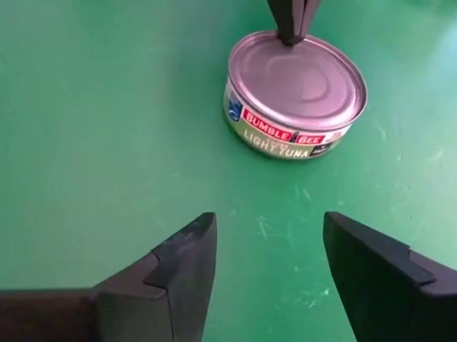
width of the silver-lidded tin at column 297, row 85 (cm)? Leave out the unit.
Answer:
8.4
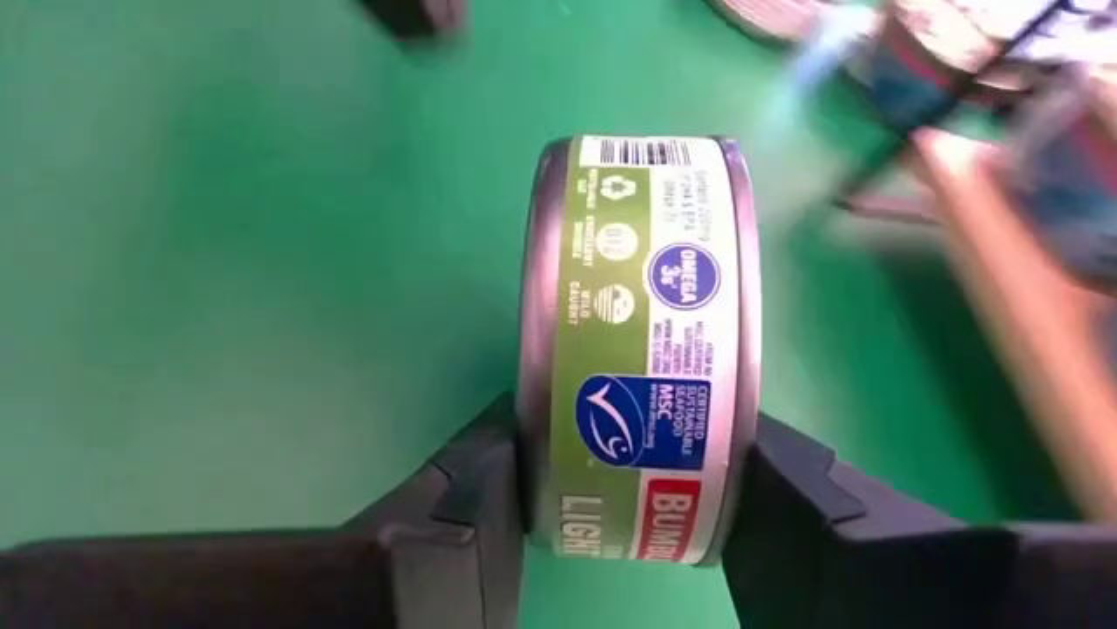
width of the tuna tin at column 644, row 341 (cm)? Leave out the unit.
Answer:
3.4
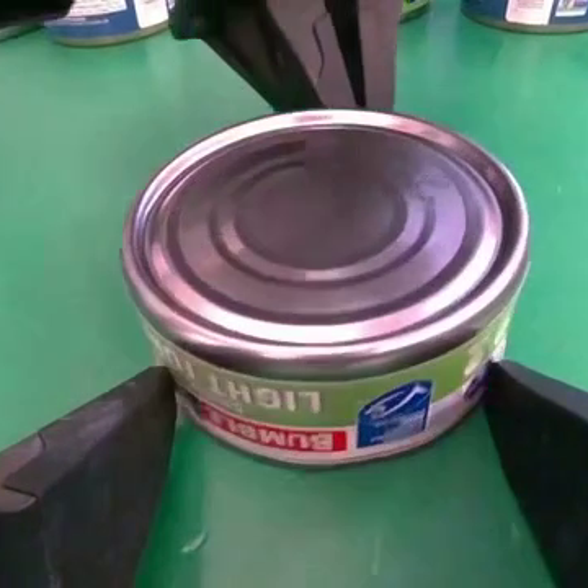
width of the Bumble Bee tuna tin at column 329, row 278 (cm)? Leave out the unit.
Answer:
6.9
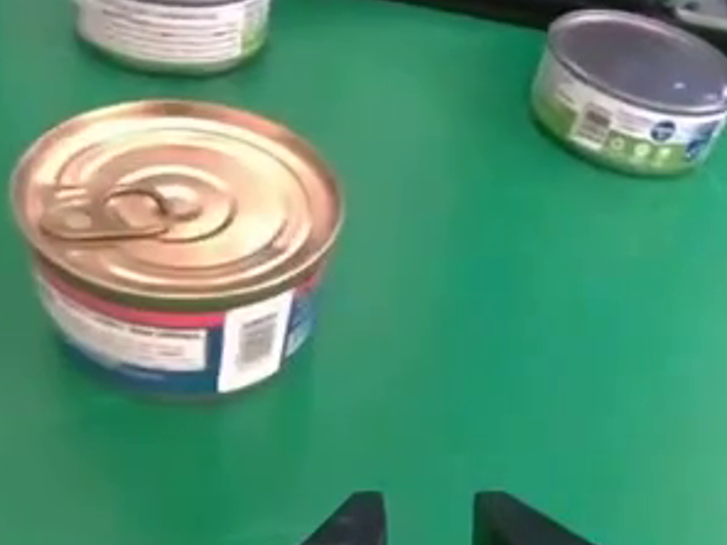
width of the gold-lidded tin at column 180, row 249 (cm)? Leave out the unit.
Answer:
7.2
